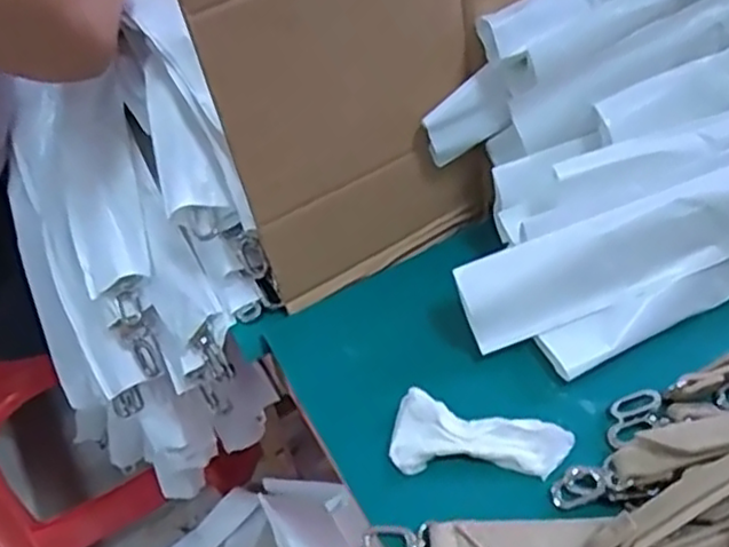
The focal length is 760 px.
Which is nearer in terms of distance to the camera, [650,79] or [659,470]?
[659,470]

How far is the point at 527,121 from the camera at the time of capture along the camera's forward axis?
0.475 metres

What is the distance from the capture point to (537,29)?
460 millimetres

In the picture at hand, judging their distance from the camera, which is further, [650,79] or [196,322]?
[196,322]

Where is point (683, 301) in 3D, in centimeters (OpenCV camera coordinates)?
(19.9, 1.7, 47.3)

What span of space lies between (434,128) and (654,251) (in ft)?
0.508

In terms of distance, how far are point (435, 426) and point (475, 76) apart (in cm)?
21.9

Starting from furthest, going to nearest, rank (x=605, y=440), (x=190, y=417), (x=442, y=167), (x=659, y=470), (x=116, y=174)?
(x=190, y=417), (x=116, y=174), (x=442, y=167), (x=605, y=440), (x=659, y=470)

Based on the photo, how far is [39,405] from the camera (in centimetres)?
119.2

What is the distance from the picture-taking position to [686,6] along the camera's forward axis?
0.458 meters

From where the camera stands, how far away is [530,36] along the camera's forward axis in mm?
461

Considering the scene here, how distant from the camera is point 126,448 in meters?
1.002

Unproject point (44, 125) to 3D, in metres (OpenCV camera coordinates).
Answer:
(-0.267, -0.124, 0.633)

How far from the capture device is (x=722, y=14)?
464 millimetres

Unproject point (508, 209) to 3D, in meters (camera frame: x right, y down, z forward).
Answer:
(0.093, -0.041, 0.490)

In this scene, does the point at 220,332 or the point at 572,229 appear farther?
the point at 220,332

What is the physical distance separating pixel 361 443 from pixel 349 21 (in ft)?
0.816

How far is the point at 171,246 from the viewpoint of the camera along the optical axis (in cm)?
55.4

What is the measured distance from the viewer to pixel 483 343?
45.9cm

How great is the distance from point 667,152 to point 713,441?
7.04 inches

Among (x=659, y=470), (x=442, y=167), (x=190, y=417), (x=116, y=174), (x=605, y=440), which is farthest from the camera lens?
(x=190, y=417)

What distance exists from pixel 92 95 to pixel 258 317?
9.74 inches

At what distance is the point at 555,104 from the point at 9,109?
1.396ft
